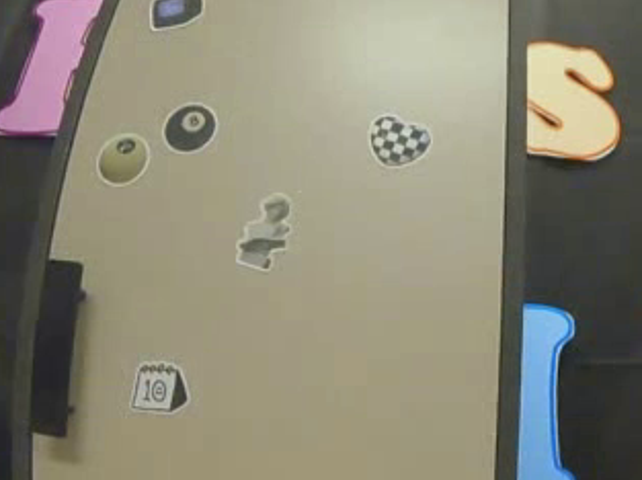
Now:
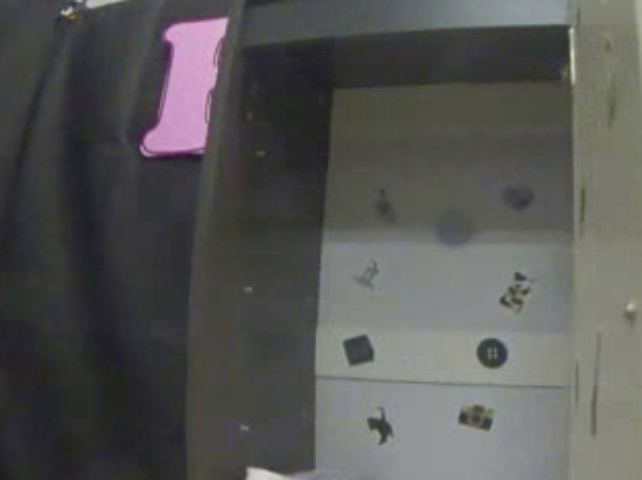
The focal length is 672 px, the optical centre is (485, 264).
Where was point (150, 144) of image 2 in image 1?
[2, 122]
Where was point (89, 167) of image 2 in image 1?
out of view
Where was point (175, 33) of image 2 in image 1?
[47, 8]
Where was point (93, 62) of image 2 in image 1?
out of view
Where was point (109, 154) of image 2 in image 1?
out of view
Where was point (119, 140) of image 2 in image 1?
out of view
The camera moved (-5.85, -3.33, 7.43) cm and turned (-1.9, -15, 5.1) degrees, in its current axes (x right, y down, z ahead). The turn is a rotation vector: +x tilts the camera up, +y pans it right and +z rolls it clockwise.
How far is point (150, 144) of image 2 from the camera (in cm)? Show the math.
Same point in image 1: (2, 122)
Lens distortion: too large to triangulate
Depth: about 102.9 cm
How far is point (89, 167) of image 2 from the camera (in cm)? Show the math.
Same point in image 1: out of view, so can't triangulate
Depth: about 103.8 cm
